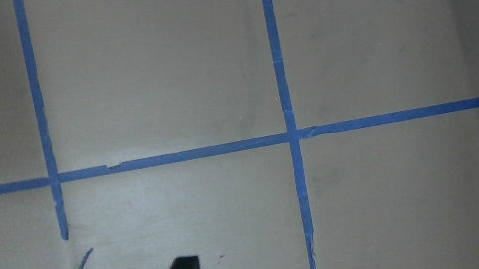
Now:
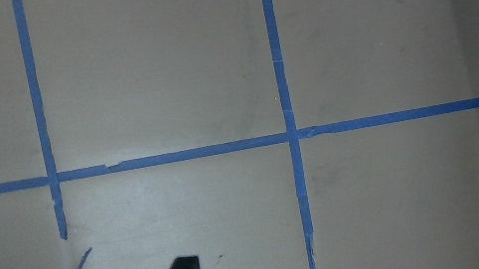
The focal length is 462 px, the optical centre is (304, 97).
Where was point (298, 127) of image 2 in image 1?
[299, 127]
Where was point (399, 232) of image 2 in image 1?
[399, 232]
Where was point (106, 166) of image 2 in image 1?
[107, 166]
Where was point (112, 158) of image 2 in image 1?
[114, 158]
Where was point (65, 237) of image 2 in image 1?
[66, 238]
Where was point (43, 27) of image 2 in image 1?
[44, 28]
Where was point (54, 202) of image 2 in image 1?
[55, 203]
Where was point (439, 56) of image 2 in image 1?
[439, 56]
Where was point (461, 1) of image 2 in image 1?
[461, 1]
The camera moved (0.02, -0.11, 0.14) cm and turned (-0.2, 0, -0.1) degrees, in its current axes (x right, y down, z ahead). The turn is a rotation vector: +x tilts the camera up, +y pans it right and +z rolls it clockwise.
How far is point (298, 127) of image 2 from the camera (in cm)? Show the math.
In image 1: (299, 127)
Lens distortion: small
Corrected for the turn = (299, 127) rotated by (0.2, 0, 0.1) degrees = (299, 125)
Disparity in y = 125 - 127 = -2 px, too small to triangulate
Estimated depth: about 47.0 cm
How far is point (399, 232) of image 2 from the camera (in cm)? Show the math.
In image 1: (399, 232)
Lens distortion: small
Corrected for the turn = (399, 232) rotated by (0.2, 0, 0.1) degrees = (399, 230)
Disparity in y = 230 - 232 = -2 px, too small to triangulate
Estimated depth: about 48.0 cm
